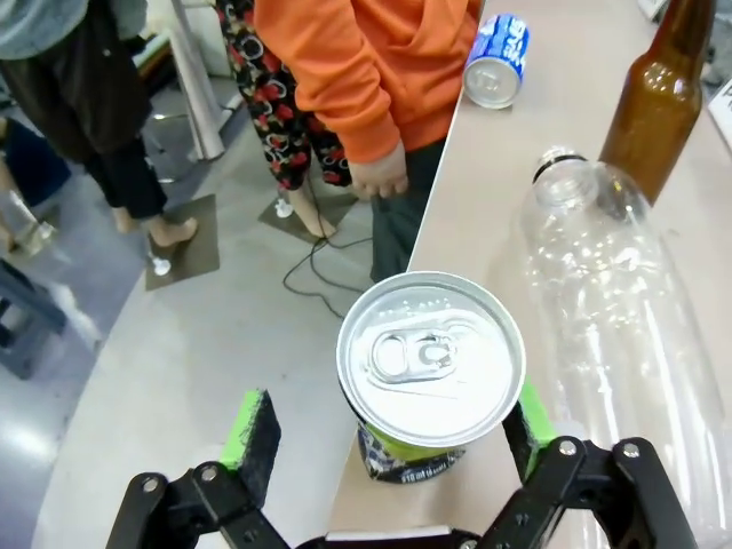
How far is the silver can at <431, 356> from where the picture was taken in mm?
The camera depth at the silver can at <431, 356> is 109 mm.
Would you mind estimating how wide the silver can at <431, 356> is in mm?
Edge to edge, the silver can at <431, 356> spans 51 mm.
